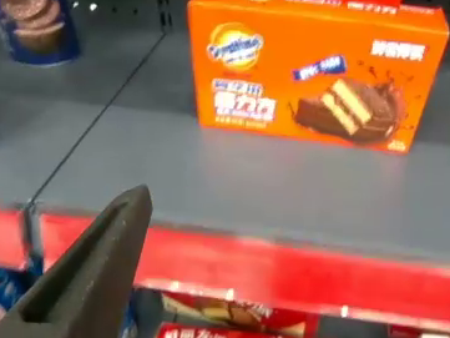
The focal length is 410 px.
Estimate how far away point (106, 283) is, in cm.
9.1
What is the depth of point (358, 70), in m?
0.288
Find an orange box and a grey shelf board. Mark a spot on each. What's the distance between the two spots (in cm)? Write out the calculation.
Orange box: pixel (314, 64), depth ~ 28.8 cm
Grey shelf board: pixel (364, 201), depth ~ 29.6 cm
Gap in the image plane ~ 10.2 cm
Depth gap = 29.6 - 28.8 = 0.8 cm
Straight-line distance = sqrt(gap in the image plane**2 + depth gap**2) = sqrt(10.2**2 + 0.8**2) = 10.2 cm
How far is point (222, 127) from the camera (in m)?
0.340
